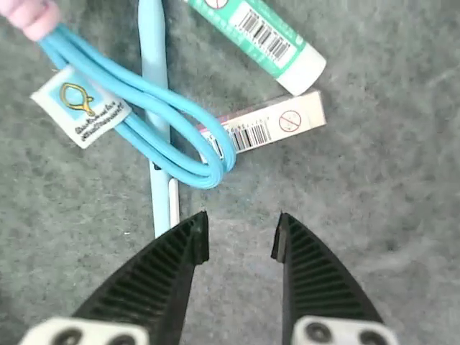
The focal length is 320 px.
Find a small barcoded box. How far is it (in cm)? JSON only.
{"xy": [269, 126], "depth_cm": 14.5}
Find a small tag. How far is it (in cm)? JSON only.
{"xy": [81, 107], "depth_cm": 13.6}
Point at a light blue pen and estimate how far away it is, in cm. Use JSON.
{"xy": [152, 29], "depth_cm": 13.6}
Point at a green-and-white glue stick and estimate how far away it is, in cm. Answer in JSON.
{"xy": [255, 32], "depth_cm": 12.9}
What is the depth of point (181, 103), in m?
0.136
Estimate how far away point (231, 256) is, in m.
0.185
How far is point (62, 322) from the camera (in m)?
0.072
